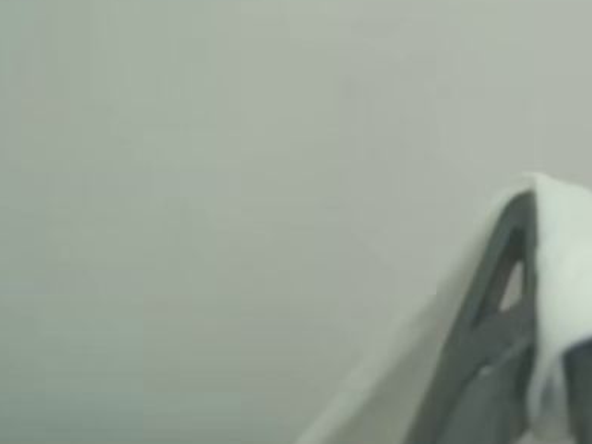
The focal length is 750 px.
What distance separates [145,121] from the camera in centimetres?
58.5

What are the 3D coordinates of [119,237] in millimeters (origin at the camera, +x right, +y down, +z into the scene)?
(-123, 9, 614)

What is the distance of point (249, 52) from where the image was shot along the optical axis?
1.878 ft

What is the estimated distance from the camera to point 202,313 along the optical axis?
64.0 centimetres

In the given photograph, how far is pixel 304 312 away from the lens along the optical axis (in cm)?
64.9

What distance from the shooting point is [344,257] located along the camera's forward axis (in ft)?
2.082

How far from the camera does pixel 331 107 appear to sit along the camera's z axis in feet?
1.942

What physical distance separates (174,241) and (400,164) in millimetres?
179

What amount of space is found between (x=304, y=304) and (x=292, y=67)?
0.195m

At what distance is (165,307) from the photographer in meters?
0.635

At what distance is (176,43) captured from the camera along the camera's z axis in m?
0.568

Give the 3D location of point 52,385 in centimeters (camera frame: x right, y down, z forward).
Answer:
(-17.3, 12.0, 64.9)

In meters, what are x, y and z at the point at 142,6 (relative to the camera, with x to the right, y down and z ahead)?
(-0.104, -0.151, 0.558)

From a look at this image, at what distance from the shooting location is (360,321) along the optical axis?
0.657 meters
